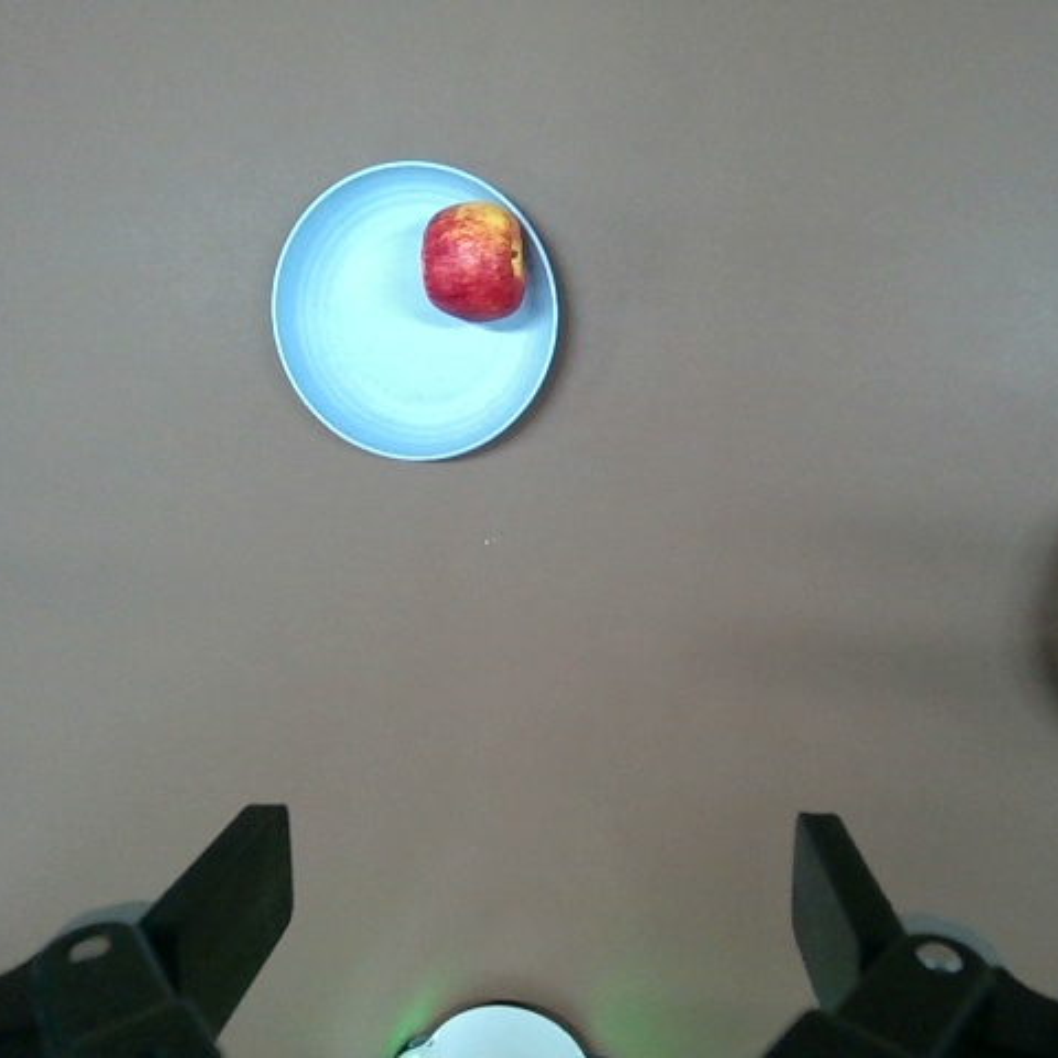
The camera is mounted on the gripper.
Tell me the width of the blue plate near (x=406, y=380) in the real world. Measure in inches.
Close to 7.8 in.

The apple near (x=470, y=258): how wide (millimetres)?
64 mm wide.

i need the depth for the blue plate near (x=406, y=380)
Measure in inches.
23.9 in.

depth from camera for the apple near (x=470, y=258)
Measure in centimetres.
Around 53.1 cm.

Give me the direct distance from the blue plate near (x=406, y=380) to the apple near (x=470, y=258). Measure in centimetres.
Close to 11.4 cm.

